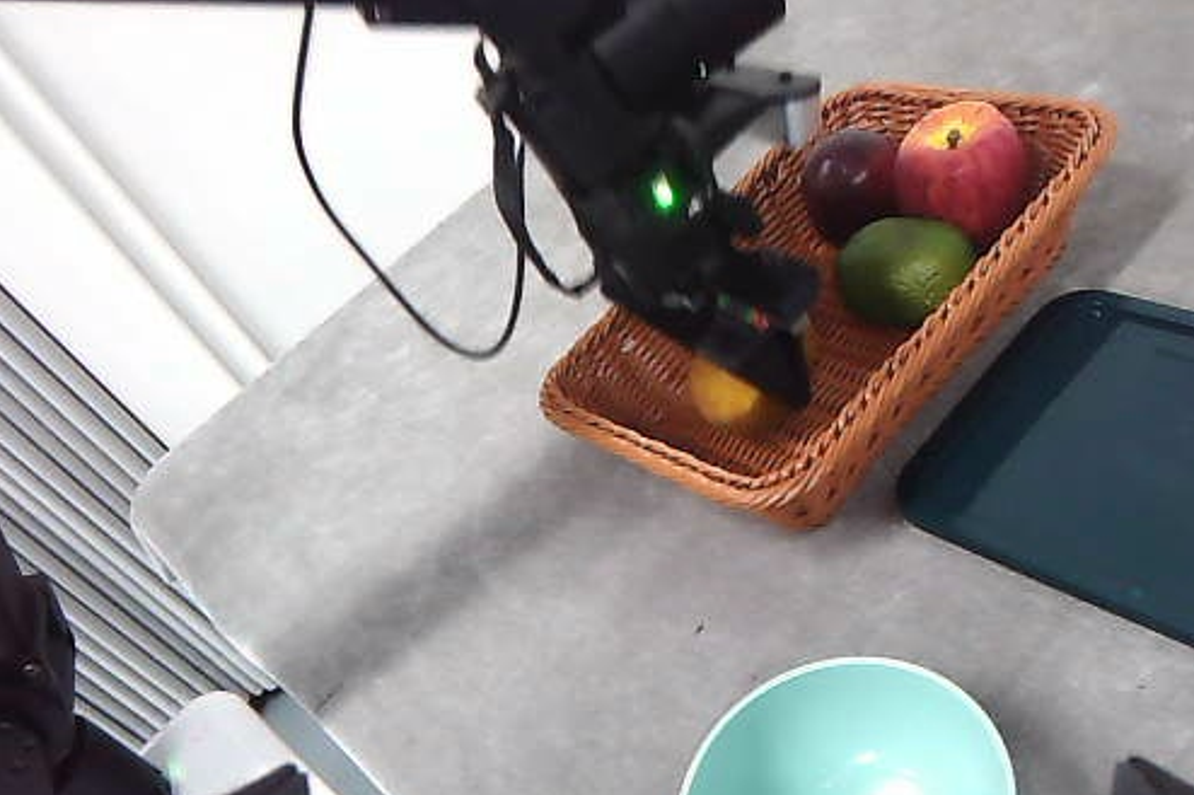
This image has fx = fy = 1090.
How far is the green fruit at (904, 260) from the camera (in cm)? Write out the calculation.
Actual span ≈ 5.9 cm
Endpoints: (858, 313), (938, 222)
Span in pixels = √((938 − 858)² + (313 − 222)²) = 121 px
Distance = focal length × actual span / span in pixels = 1090 × 5.9 / 121 = 53.1 cm
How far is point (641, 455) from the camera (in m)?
0.525
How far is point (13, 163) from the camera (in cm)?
123.9
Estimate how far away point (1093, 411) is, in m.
0.512
